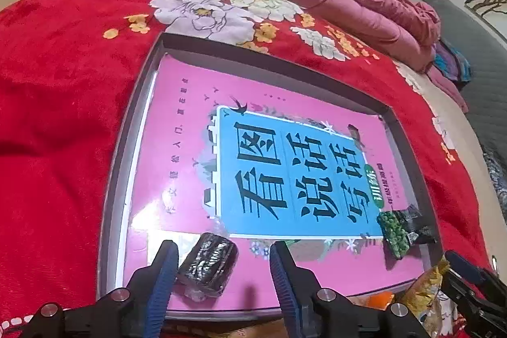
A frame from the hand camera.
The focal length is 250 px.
the small black wrapped snack_width:
0.025 metres
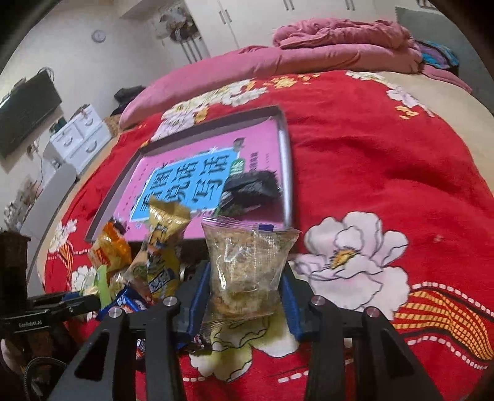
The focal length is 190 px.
the dark wrapped snack_width:
0.038 metres
